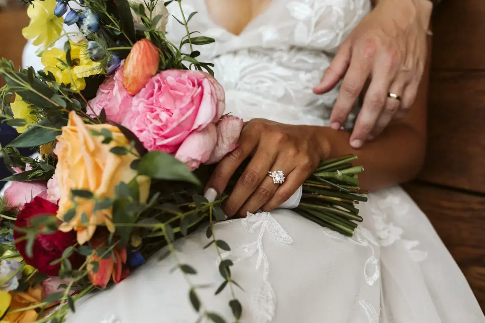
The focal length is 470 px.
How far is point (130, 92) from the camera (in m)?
0.479
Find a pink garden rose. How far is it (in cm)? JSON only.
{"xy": [178, 115], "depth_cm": 44.3}
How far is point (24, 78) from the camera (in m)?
0.480
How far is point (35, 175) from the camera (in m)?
0.539
